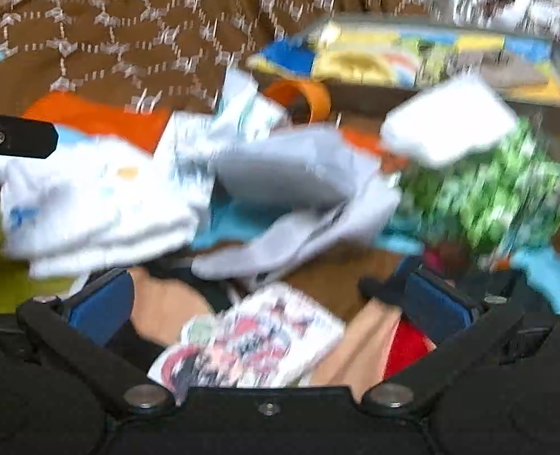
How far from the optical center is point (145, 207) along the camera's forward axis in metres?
0.269

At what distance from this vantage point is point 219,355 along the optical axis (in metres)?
0.205

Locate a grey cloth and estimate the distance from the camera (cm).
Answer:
(292, 174), 27.1 cm

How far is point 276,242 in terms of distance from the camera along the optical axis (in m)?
0.261

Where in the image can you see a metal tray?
(507, 94)

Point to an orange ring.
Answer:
[303, 91]

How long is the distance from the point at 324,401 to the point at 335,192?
21.4 cm

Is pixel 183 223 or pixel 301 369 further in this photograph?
pixel 183 223

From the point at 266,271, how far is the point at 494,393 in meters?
0.203

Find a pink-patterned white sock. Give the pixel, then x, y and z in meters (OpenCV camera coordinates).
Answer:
[258,341], at (-0.011, 0.060, 0.211)

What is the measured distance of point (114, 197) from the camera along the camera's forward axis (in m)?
0.266

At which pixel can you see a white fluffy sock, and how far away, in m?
[96, 207], 0.257 m

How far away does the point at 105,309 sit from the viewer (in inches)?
4.14

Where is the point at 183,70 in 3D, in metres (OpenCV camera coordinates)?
(-0.138, -0.221, 0.548)

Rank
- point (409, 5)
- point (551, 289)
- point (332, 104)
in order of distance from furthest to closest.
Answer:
point (409, 5)
point (332, 104)
point (551, 289)

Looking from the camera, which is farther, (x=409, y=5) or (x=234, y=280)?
(x=409, y=5)

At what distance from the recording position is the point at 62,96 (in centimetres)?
41.5

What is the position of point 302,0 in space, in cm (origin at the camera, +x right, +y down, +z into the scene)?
(4.0, -41.3, 67.8)

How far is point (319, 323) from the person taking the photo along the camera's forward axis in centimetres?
22.1

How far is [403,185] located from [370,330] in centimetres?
12.1

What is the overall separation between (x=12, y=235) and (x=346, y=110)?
14.39 inches

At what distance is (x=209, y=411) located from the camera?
2.40 inches
